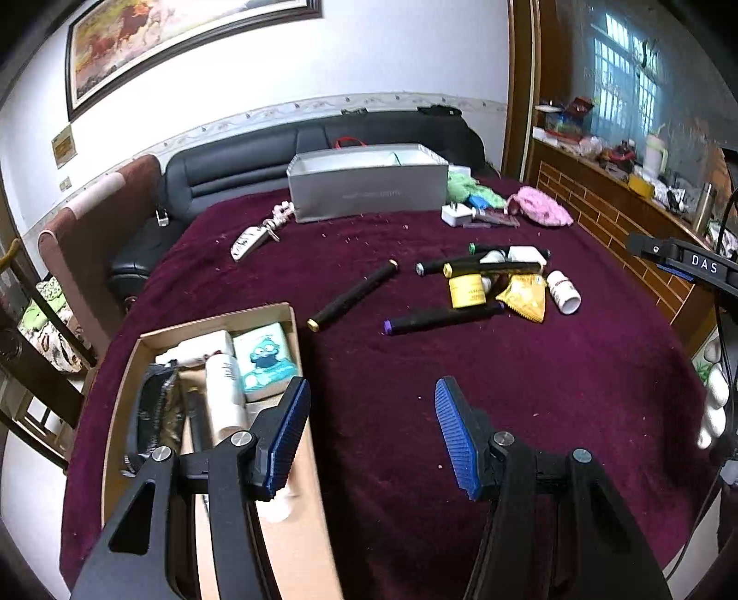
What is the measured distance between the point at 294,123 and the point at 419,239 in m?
1.289

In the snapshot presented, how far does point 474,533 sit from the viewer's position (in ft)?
0.502

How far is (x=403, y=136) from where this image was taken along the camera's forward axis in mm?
1304

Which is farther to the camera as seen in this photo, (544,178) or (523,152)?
(523,152)

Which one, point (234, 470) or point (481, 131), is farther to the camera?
point (481, 131)

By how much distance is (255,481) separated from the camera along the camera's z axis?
6.1cm

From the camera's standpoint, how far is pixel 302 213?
1.581 ft

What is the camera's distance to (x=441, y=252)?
41.5cm

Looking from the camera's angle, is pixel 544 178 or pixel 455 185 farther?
pixel 544 178

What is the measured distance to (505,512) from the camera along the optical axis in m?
0.048

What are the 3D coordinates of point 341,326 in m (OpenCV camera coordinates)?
(-0.032, 0.015, 0.314)

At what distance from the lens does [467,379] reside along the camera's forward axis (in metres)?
0.259

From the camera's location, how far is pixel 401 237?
448 mm

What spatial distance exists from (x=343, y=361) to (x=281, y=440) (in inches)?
7.93

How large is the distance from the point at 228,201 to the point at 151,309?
39.5cm

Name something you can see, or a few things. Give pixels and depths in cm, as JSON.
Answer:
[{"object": "cardboard box", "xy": [288, 545], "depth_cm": 15.0}]

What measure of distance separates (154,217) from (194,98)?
75.6 cm

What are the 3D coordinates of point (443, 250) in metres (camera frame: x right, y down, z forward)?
(0.114, -0.095, 0.420)
